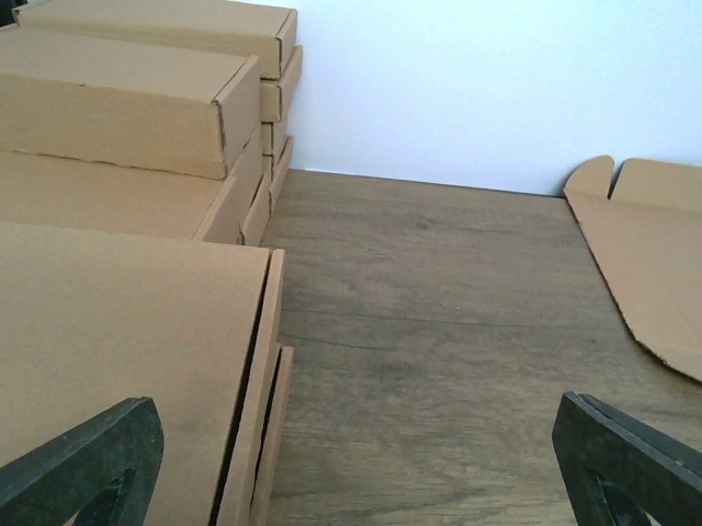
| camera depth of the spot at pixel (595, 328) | 0.366 m |
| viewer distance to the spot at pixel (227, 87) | 0.271 m |
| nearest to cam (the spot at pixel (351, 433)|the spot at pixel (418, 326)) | the spot at pixel (351, 433) |
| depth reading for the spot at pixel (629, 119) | 0.515 m |
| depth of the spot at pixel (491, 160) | 0.548 m |
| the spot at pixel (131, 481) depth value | 0.084 m |
